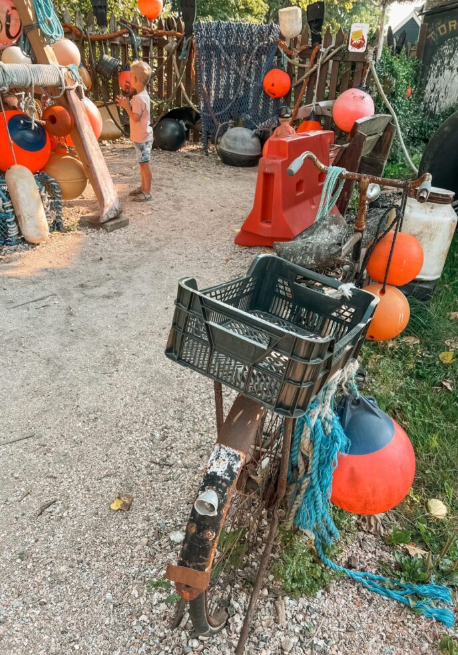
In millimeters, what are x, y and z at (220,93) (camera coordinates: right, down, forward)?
(-177, -4619, 9599)

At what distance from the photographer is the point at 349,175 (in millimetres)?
2890

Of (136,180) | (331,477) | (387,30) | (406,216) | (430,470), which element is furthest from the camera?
(387,30)

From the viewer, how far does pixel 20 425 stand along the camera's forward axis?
114 inches

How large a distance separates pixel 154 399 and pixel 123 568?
1.20 meters

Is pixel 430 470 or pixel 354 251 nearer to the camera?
pixel 430 470

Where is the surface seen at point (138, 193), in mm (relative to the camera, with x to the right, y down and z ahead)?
(-1301, -1921, 6970)

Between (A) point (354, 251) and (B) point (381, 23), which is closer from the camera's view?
(A) point (354, 251)

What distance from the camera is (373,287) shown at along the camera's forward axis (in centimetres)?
338

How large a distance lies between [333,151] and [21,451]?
5.41 meters

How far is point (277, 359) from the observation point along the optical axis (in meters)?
1.49

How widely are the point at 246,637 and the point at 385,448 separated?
874 mm

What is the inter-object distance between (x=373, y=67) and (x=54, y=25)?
5312 millimetres

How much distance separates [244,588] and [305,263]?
76.7 inches

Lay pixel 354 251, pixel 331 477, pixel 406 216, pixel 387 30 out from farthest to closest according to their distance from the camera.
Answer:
1. pixel 387 30
2. pixel 406 216
3. pixel 354 251
4. pixel 331 477

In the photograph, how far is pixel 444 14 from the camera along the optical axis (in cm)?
870

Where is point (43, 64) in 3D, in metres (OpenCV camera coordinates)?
(-1.99, -2.83, 5.23)

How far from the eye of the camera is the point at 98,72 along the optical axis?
32.3 ft

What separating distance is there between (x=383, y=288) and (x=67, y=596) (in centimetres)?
256

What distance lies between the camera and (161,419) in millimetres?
2981

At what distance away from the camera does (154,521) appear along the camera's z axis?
2311mm

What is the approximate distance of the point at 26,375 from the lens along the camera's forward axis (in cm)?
333

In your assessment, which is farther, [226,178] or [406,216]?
[226,178]
